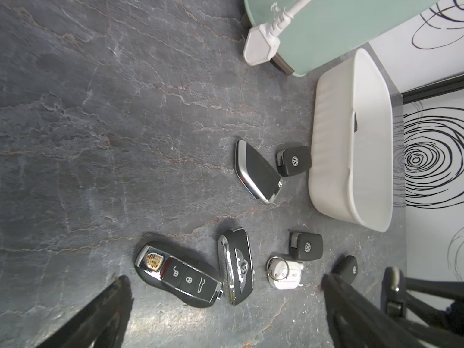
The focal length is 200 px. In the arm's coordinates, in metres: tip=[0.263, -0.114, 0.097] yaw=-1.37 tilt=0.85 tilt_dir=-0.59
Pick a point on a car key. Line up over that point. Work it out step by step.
Car key: at (169, 270)
Spot straight below the gripper: (162, 246)
Gap right in the image: about 0.004 m
Gap up in the image: about -0.016 m
Image right, in the arm's axes = (cos(yaw), sin(yaw)) = (cos(-1.37), sin(-1.37)) = (0.199, -0.980)
Image up, in the arm's axes = (-sin(yaw), cos(yaw)) = (0.980, 0.199)
Move = gap right * image right + gap up * image up = 0.004 * (0.199, -0.980) + (-0.016) * (0.980, 0.199) = (-0.015, -0.007) m
Goal = tip + move = (0.263, -0.114) + (-0.015, -0.007) = (0.248, -0.121) m
Length of the move = sqrt((-0.015)^2 + (-0.007)^2) = 0.017 m
Lined up before the move (within 0.02 m)? 0.017 < 0.02, so yes
